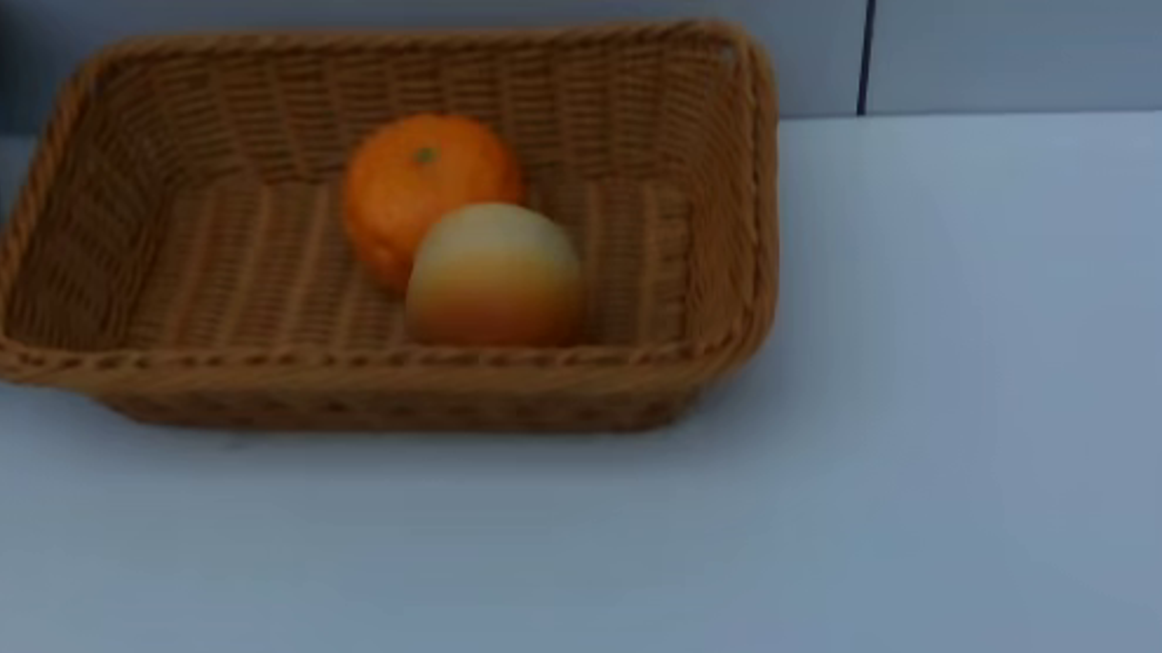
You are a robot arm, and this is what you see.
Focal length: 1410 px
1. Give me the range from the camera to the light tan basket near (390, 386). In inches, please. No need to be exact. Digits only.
20
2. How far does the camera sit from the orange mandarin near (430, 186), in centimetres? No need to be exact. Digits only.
55
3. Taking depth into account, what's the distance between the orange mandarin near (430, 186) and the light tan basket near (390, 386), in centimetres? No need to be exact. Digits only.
10
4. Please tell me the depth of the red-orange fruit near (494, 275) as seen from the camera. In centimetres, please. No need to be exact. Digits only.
50
